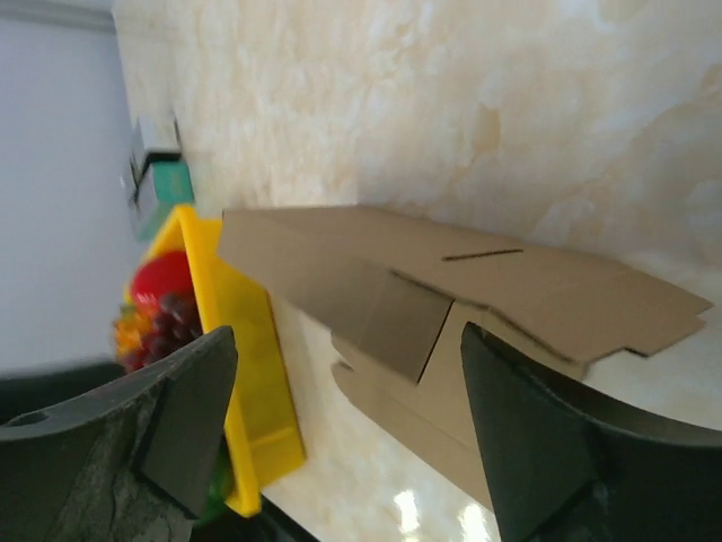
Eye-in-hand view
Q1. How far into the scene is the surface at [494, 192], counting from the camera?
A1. About 7.4 in.

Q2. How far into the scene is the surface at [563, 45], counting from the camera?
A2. About 6.1 in.

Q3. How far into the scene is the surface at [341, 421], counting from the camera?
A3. About 12.5 in.

